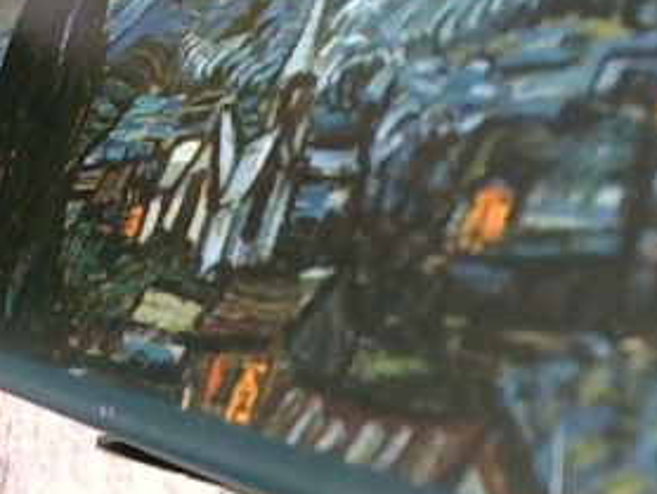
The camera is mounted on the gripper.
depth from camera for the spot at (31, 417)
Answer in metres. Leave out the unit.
0.265
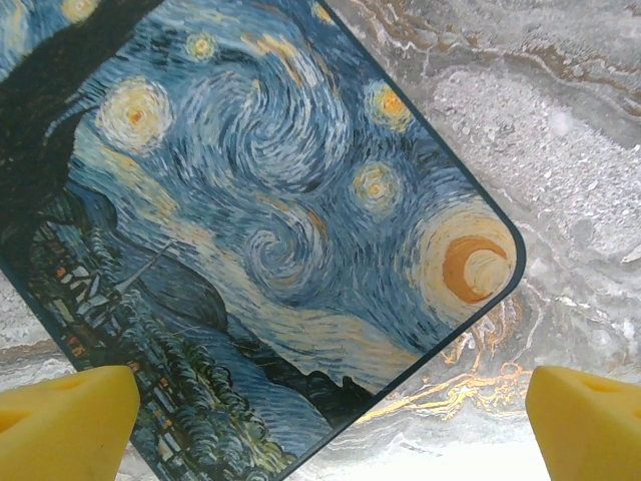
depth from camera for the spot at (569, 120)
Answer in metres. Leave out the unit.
0.196
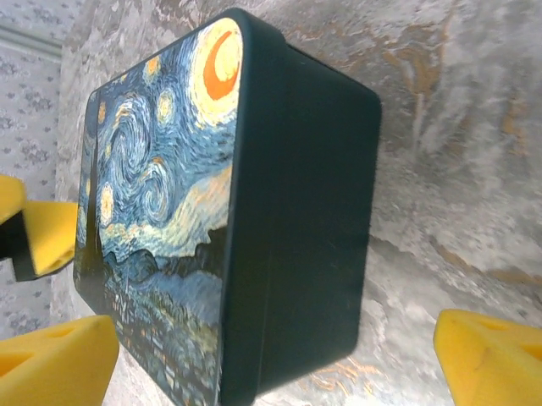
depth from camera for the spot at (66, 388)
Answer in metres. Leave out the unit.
0.073
